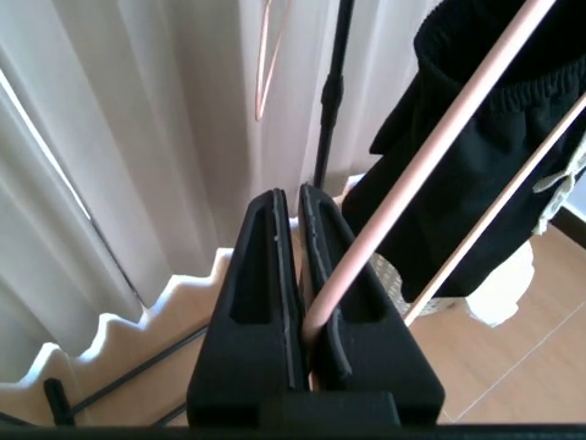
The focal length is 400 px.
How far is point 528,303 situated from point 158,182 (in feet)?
4.216

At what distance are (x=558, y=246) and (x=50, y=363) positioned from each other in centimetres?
183.2

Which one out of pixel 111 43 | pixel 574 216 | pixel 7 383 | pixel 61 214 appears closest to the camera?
pixel 111 43

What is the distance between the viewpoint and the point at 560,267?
1.515 m

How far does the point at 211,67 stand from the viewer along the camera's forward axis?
76.5 cm

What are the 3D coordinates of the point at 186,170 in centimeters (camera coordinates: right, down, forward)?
(-25.5, -11.8, 93.2)

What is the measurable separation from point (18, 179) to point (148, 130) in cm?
25.8

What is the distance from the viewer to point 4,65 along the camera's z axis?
557 mm

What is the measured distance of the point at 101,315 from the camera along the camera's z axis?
46.32 inches

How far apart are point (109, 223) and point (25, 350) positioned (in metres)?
0.450

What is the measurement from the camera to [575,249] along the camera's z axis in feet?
5.145

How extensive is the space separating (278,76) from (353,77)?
0.271 m

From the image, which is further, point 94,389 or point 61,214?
point 94,389

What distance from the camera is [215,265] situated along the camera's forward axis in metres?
1.336

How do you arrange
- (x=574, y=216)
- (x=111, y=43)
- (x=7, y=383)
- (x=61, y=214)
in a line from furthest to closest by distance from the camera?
(x=574, y=216)
(x=7, y=383)
(x=61, y=214)
(x=111, y=43)

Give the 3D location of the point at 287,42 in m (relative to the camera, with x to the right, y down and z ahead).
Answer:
(-0.012, -0.373, 0.832)

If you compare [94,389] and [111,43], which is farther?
[94,389]

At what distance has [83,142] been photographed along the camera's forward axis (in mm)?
721

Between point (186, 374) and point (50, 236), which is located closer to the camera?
point (50, 236)

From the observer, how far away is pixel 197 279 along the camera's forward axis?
133.4 cm

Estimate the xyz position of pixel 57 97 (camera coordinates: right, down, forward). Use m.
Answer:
(-0.394, -0.206, 0.633)

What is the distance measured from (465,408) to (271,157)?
0.927 meters

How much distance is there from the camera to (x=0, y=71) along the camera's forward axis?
1.850 feet
